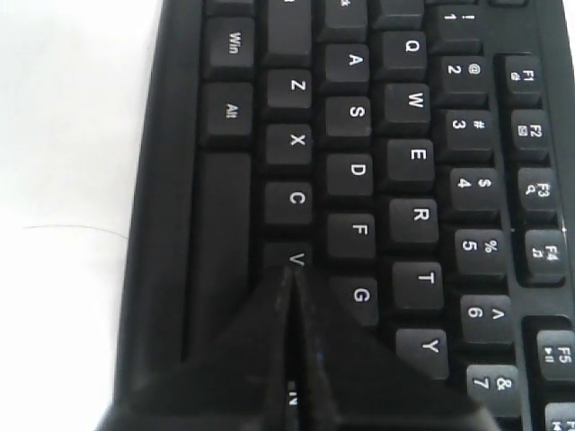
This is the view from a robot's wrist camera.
<question>How far must you still advance to be level with the keyboard seen at 359,171? In cm, please.</question>
<answer>2.8 centimeters.</answer>
<question>Before approaching the keyboard seen at 359,171, how far must I move horizontally and vertically to be lined up?
Options: 2.1 centimeters to the right, 3.4 centimeters down | 2.1 centimeters to the left, 3.4 centimeters down | 2.1 centimeters to the right, 3.4 centimeters up | 2.1 centimeters to the left, 3.4 centimeters up</question>
<answer>2.1 centimeters to the right, 3.4 centimeters up</answer>
